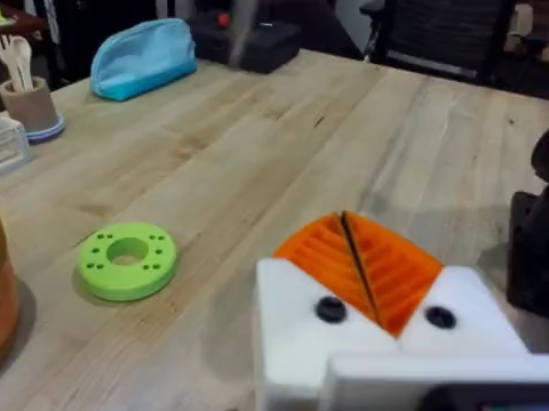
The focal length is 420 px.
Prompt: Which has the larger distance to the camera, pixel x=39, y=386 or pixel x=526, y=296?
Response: Pixel x=526, y=296, it's more distant.

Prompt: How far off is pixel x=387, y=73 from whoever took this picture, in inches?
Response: 34.7 inches.

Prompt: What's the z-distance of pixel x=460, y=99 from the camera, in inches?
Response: About 31.4 inches.

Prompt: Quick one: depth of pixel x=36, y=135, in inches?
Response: About 20.8 inches.

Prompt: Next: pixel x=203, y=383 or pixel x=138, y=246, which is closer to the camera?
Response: Pixel x=203, y=383 is closest.

